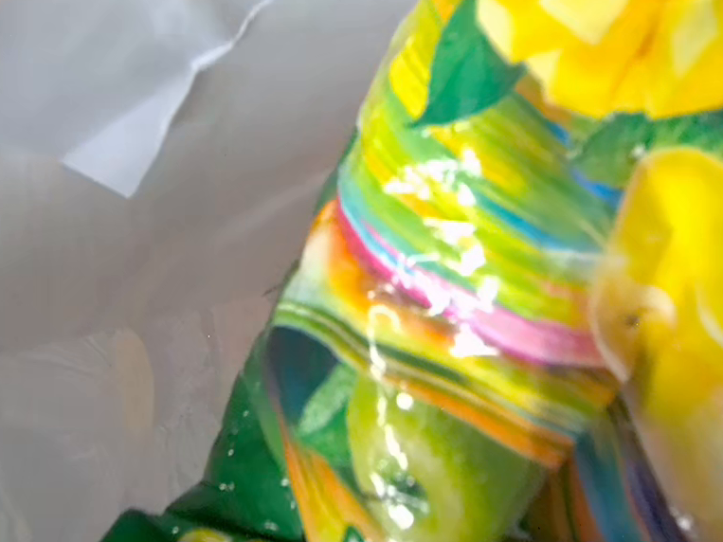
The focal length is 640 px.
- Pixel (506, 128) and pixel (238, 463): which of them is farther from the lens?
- Pixel (238, 463).
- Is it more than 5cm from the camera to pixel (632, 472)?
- Yes.
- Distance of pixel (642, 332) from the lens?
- 6.9cm.
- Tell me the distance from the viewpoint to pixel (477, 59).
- 6.2cm.
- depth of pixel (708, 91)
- 6.0cm.
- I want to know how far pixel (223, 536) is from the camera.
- 10.2cm.
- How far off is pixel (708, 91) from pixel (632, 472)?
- 4.1cm.
